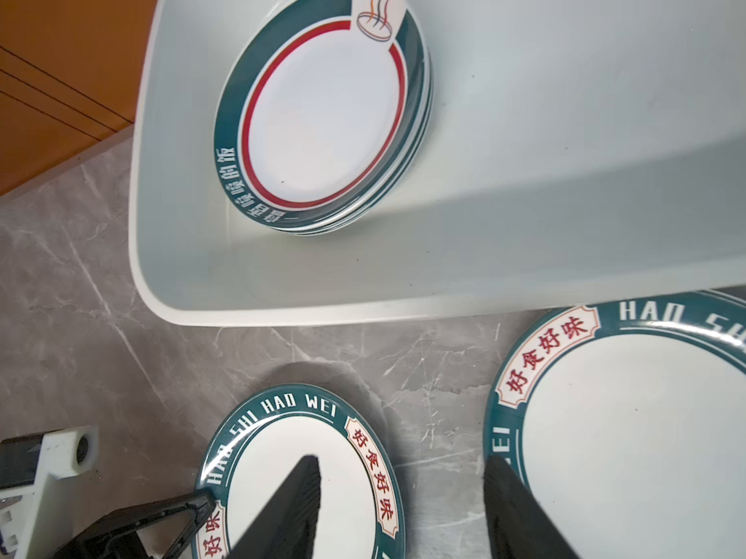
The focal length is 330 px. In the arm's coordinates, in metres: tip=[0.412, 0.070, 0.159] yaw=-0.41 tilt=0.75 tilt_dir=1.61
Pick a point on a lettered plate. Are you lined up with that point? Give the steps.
Lettered plate: at (687, 433)
Going straight down, the gripper lands at: (477, 402)
Offset right in the picture ≈ 0.115 m
Offset up in the picture ≈ -0.010 m
Picture right, in the arm's axes = (cos(yaw), sin(yaw)) = (cos(-0.41), sin(-0.41)) = (0.917, -0.399)
Picture up, in the arm's axes = (-sin(yaw), cos(yaw)) = (0.399, 0.917)
Move = offset right × picture right + offset up × picture up = 0.115 × (0.917, -0.399) + (-0.010) × (0.399, 0.917) = (0.101, -0.055) m
Goal = tip + move = (0.412, 0.070) + (0.101, -0.055) = (0.513, 0.015) m
Length of the move = √(0.101² + (-0.055)²) = 0.115 m
Lined up (within 0.02 m)? 0.115 ≥ 0.02, so no
